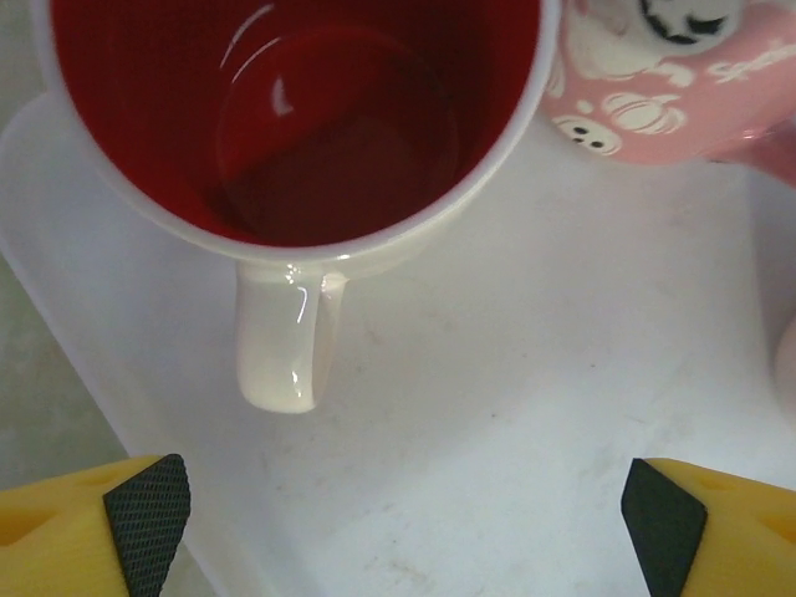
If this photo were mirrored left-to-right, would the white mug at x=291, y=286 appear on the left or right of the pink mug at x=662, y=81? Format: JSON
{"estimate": "right"}
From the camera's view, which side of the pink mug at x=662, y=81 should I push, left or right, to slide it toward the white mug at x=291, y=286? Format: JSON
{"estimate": "right"}
